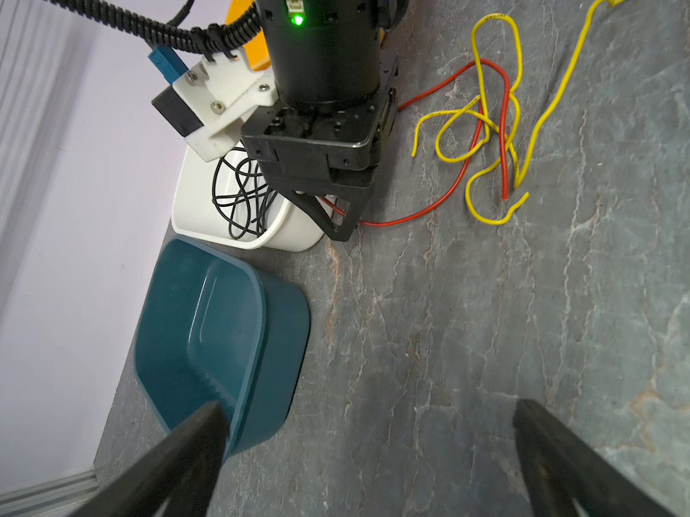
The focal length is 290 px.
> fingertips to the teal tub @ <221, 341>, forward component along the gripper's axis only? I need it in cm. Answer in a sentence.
Ignoring sideways offset, the teal tub @ <221, 341> is ahead of the fingertips along the tool axis by 21.8 cm.
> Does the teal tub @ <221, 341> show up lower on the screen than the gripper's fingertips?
No.
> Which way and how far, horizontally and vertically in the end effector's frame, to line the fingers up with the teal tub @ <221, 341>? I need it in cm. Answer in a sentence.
To line the gripper up with the teal tub @ <221, 341> in its own frame, it should move 17.2 cm to the left and 16.3 cm down.
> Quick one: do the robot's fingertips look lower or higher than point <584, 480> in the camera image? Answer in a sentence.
In the camera image, the robot's fingertips appear higher than point <584, 480>.
